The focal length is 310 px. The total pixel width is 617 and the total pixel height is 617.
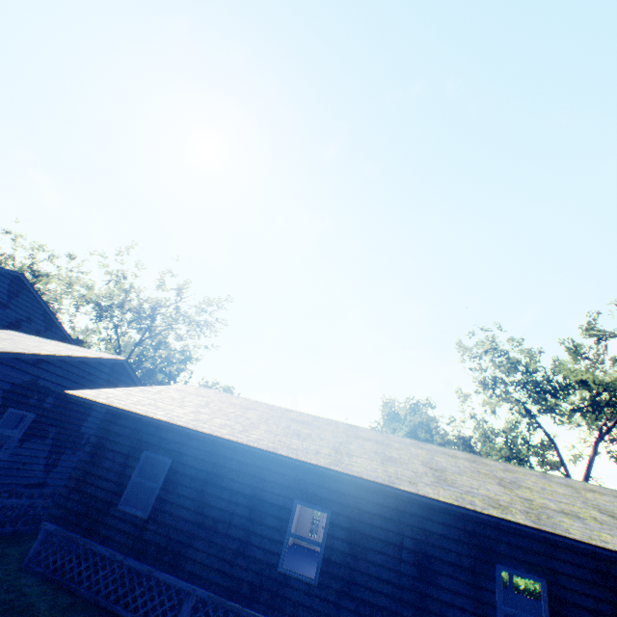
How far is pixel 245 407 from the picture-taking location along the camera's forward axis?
13.0 meters

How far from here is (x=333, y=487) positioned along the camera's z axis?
8531 mm

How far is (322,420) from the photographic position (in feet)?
44.4

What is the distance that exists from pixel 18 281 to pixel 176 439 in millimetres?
17519

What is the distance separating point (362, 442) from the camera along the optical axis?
36.2 feet

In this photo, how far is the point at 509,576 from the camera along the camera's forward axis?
1527 centimetres

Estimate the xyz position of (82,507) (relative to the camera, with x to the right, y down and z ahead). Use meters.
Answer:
(-6.70, 5.90, 9.14)

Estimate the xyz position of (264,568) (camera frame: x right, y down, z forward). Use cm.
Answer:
(-111, 659, 783)

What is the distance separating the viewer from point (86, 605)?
773 cm

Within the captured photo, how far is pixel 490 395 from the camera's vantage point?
29875 mm

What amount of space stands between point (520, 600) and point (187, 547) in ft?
54.6

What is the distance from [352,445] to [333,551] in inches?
118

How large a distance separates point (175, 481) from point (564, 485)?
13.0 meters

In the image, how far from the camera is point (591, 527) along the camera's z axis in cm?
712

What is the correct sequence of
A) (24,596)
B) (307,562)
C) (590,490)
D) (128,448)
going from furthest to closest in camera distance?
(307,562), (590,490), (128,448), (24,596)

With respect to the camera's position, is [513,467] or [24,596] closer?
[24,596]

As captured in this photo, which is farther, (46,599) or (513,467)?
(513,467)

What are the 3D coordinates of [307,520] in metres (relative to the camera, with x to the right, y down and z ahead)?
(-0.08, 12.03, 17.53)

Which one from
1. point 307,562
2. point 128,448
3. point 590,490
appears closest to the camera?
point 128,448

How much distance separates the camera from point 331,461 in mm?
8117

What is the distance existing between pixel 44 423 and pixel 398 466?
1319 centimetres

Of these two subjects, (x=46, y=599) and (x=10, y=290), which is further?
(x=10, y=290)

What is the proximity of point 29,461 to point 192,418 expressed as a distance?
7.64 meters
